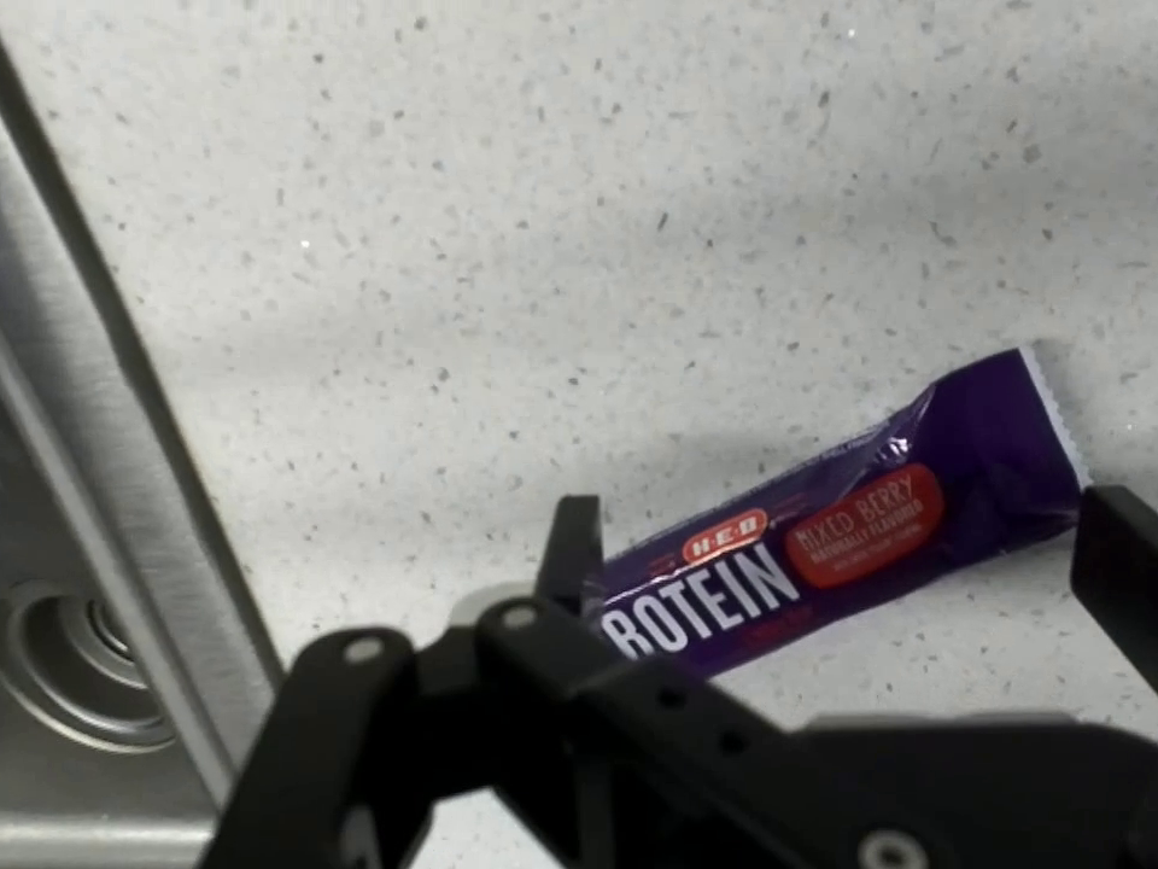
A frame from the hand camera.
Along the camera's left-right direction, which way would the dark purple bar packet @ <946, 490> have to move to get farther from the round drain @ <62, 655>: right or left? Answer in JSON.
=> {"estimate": "right"}
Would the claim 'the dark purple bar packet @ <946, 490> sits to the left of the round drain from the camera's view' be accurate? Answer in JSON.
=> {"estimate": "no"}
